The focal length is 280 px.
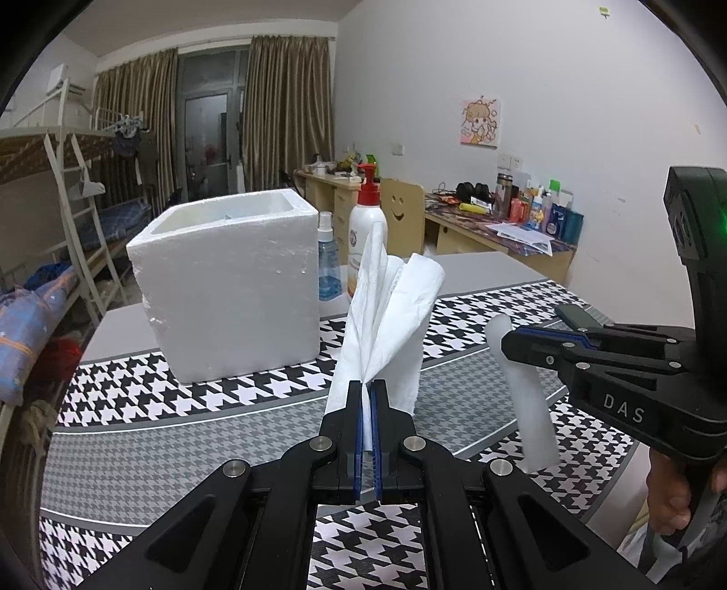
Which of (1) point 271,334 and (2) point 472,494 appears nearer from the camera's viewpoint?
(2) point 472,494

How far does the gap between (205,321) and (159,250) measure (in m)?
0.081

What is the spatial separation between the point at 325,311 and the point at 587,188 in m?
1.237

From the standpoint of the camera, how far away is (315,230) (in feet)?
0.767

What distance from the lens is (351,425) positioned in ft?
0.304

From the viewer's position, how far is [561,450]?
20.7cm

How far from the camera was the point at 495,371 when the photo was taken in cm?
31.0

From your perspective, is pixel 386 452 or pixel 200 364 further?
pixel 200 364

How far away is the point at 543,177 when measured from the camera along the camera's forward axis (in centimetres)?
102.5

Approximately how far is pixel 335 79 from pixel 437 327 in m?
3.881

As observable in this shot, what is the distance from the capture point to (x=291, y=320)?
0.273 m

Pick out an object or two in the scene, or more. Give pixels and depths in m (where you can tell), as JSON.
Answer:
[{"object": "white foam strip", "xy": [523, 386], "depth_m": 0.173}, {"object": "folded white tissue", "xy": [386, 327], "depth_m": 0.137}, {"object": "houndstooth cloth", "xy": [136, 436]}, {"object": "open-topped white foam box", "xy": [227, 282], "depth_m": 0.224}]

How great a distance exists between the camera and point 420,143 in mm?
1755

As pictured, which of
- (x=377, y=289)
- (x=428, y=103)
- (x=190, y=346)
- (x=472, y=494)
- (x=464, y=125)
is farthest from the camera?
(x=428, y=103)

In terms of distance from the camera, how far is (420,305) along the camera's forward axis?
14.3cm

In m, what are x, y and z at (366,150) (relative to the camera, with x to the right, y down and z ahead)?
(0.012, -1.676, 2.479)

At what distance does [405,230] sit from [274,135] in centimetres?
279.4

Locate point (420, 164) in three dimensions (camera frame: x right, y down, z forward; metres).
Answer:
(0.409, -1.124, 1.832)
